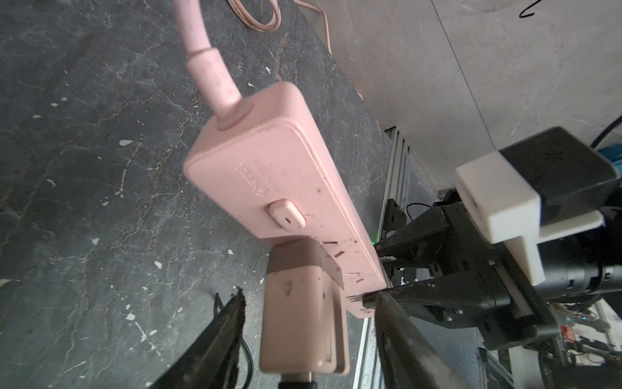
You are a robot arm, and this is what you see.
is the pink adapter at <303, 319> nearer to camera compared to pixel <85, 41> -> yes
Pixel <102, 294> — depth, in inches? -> approx. 6.1 inches
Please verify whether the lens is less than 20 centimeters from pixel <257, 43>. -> no
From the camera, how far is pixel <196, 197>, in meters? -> approx. 0.212 meters
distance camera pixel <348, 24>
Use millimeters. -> approx. 459 millimeters
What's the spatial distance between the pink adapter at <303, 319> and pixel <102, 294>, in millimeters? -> approx. 169 millimeters
